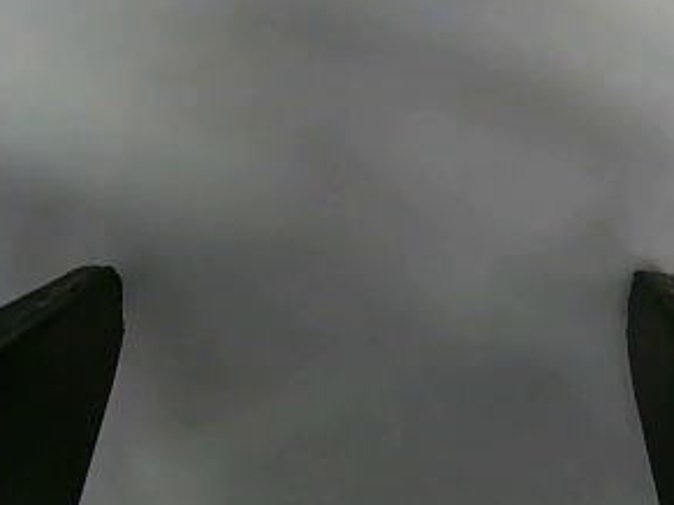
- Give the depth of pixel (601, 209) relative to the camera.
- 145 millimetres.
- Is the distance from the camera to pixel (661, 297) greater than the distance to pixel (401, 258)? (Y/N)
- N.
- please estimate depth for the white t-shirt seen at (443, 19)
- 137 millimetres.
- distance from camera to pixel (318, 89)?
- 143 millimetres.
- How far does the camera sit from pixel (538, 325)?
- 153 millimetres.
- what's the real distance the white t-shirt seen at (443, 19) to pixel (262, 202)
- 42 millimetres.
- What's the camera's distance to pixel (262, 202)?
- 151 millimetres.
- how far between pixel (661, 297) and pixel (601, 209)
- 21 millimetres.
